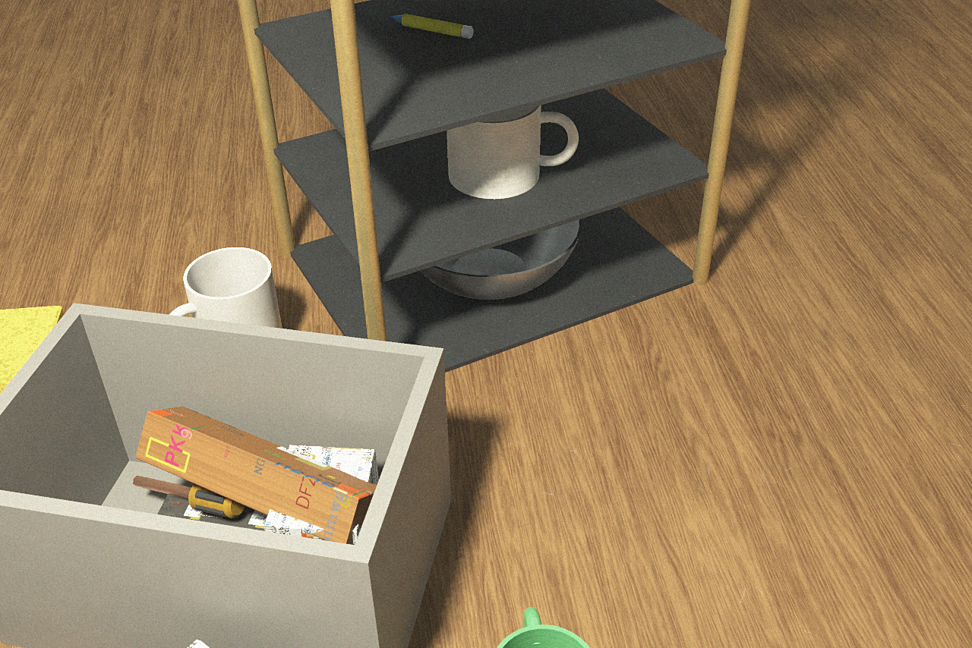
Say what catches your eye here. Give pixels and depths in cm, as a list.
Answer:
- screwdriver [194, 497]: 81.7 cm
- marker [434, 25]: 97.2 cm

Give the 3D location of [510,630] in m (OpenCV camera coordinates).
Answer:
(0.019, 0.231, 0.786)

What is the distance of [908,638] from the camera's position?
2.549 ft

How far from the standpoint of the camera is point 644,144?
1.072m

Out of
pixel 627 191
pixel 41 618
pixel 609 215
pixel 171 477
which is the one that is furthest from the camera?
pixel 609 215

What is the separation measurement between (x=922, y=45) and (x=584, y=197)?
32.87 inches

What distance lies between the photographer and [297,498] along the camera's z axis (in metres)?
0.763

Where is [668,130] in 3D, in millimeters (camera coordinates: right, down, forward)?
(238, -252, 1364)

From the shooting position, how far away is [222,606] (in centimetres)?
69.0

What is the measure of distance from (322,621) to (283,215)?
21.92 inches

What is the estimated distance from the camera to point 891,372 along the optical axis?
1002mm

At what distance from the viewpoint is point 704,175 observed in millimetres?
1025

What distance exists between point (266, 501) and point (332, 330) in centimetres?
31.4

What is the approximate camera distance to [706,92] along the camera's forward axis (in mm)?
1446

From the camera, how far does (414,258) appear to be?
36.39 inches

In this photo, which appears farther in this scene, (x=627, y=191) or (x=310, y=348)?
(x=627, y=191)

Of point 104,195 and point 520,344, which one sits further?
point 104,195

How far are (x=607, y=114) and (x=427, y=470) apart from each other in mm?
512
